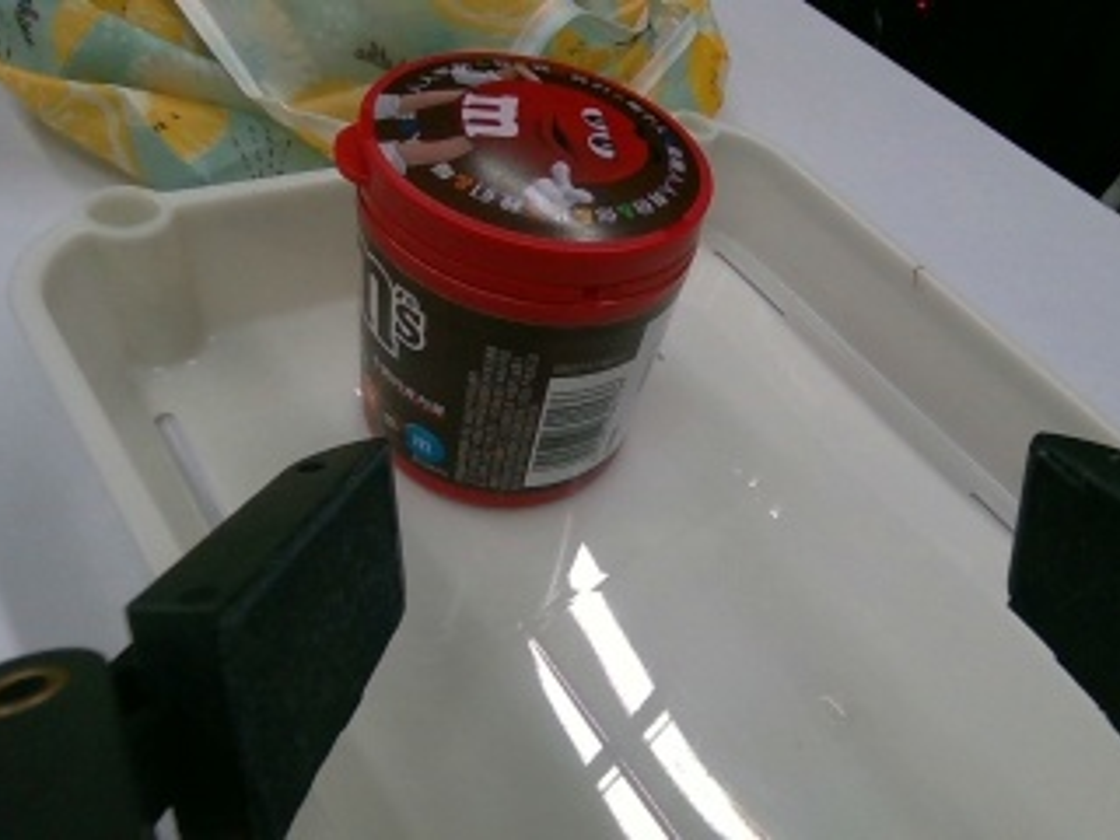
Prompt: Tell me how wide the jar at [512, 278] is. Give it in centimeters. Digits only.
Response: 5.6

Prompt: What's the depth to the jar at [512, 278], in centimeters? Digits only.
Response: 12.3

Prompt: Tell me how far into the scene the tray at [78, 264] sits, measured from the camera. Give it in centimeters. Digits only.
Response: 14.6

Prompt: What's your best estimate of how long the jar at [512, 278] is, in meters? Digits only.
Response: 0.090

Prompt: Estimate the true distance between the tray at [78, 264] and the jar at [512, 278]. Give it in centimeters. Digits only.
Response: 9.1

